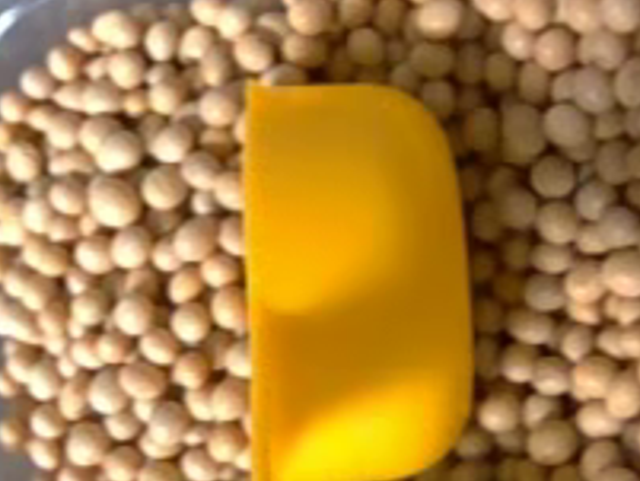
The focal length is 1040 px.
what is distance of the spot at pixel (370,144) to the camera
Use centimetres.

14 cm

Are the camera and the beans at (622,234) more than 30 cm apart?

no

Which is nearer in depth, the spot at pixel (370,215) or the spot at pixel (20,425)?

the spot at pixel (370,215)

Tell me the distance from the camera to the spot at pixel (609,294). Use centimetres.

15 cm

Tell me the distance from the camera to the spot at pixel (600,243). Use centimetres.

15 cm

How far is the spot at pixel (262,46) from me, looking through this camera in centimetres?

17 cm

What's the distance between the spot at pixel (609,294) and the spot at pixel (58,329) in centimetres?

9 cm

